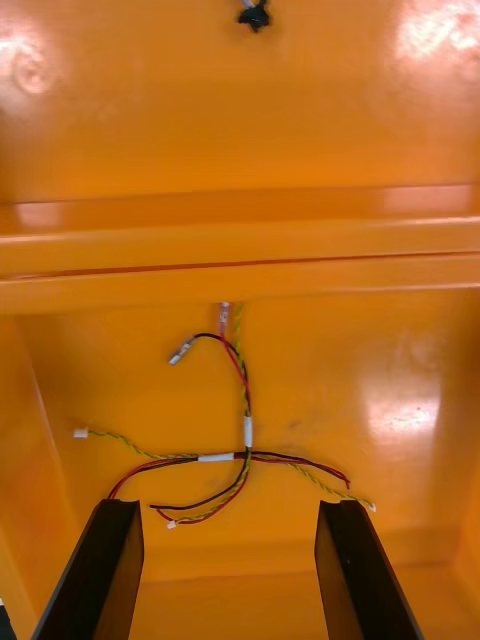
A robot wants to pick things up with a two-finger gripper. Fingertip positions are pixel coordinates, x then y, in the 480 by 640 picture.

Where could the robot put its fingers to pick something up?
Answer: [[153, 329], [200, 375]]

